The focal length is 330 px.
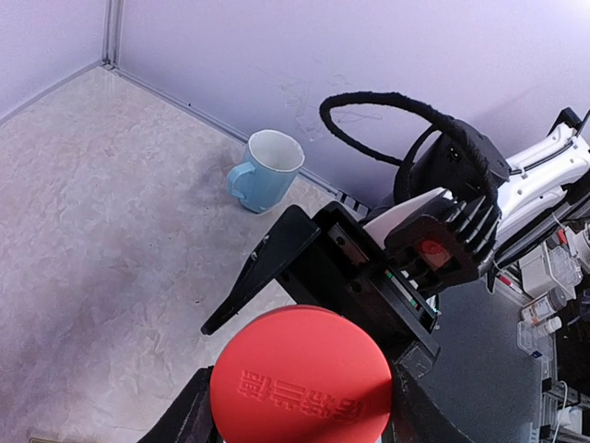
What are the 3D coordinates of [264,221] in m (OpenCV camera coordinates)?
(-0.050, 0.000, 0.509)

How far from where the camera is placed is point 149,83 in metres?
0.675

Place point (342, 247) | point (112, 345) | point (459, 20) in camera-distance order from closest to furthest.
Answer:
point (342, 247) < point (112, 345) < point (459, 20)

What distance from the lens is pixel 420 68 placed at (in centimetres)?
45.9

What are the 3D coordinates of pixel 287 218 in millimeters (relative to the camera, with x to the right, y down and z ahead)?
(-5, -2, 173)

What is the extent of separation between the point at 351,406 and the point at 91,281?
0.388 metres

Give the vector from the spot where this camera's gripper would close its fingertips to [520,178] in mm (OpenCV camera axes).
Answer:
(224, -94, 178)

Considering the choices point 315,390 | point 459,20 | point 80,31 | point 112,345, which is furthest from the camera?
point 80,31

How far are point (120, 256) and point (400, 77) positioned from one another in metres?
0.503

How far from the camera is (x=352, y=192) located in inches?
26.82

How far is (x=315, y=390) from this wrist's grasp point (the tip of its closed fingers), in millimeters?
17

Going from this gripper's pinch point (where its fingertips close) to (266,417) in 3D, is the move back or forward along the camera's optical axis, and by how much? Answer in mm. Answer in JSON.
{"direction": "back", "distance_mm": 17}

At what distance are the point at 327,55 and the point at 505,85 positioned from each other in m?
0.302

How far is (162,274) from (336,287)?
0.286 m

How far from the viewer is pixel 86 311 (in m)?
0.329

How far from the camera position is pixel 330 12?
448 millimetres

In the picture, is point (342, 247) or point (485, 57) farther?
point (485, 57)

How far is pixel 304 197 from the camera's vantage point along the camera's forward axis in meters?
0.571

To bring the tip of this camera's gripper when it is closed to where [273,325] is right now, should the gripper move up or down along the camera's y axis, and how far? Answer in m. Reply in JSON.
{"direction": "up", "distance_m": 0.024}

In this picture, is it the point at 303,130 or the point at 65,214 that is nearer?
the point at 65,214

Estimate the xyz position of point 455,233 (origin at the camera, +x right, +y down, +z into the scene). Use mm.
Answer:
(58, 4, 108)

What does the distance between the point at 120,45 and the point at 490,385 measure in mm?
1071

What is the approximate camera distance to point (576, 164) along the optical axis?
0.267 meters

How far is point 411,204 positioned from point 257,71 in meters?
0.511

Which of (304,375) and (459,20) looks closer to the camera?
(304,375)

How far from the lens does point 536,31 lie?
1.097ft

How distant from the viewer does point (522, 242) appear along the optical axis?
56.7cm
